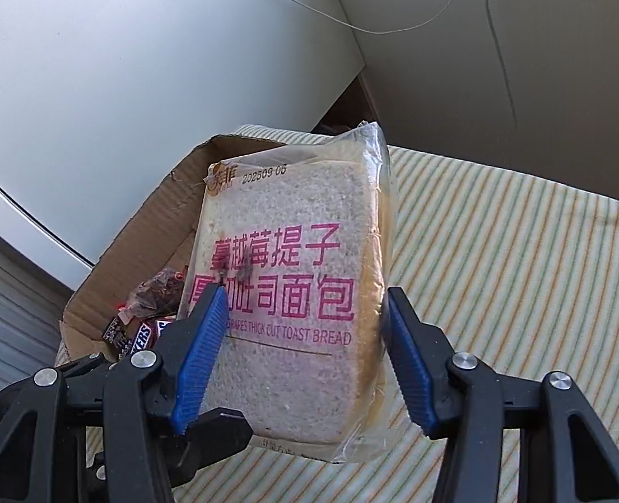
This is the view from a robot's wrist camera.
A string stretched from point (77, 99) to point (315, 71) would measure 41 centimetres.
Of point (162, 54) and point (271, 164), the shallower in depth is point (271, 164).
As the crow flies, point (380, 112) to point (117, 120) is 58 centimetres.
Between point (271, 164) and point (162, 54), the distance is 35 centimetres.
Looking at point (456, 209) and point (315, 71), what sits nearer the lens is point (456, 209).
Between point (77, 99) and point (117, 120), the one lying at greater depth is point (117, 120).
